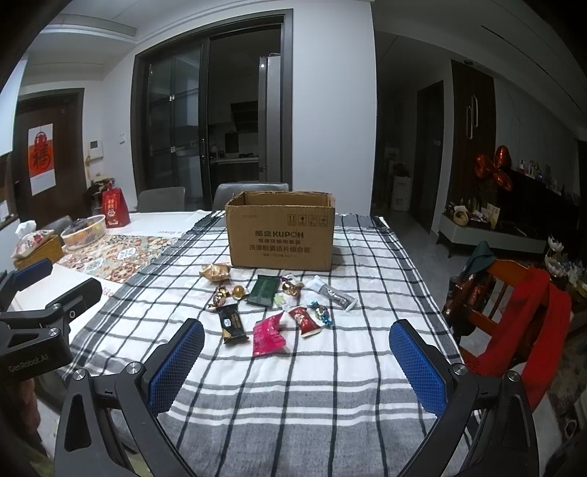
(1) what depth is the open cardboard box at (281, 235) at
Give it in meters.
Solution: 0.48 m
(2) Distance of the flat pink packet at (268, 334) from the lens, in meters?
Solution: 0.31 m
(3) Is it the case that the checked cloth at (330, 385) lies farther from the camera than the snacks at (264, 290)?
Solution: no
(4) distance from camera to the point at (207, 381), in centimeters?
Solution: 26 cm
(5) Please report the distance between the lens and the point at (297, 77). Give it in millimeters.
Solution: 1250 mm
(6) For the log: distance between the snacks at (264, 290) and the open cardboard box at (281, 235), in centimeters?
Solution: 12 cm
